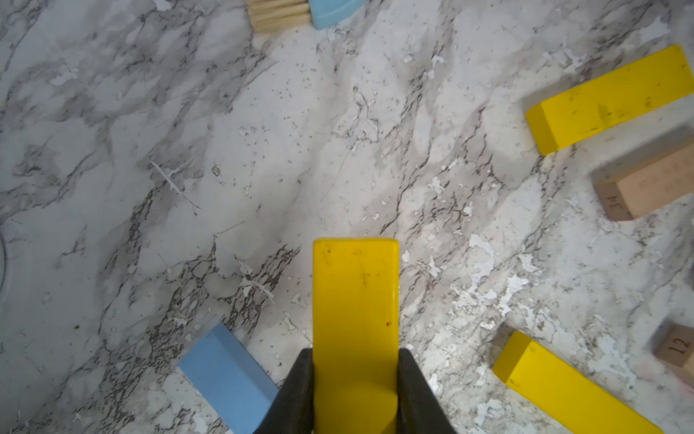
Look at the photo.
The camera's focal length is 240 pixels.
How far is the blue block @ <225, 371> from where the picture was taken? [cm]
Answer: 14.7
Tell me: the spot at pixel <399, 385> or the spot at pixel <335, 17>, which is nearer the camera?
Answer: spot at pixel <399, 385>
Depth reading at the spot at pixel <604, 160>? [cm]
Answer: 16.1
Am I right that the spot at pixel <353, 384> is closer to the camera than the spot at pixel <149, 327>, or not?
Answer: Yep
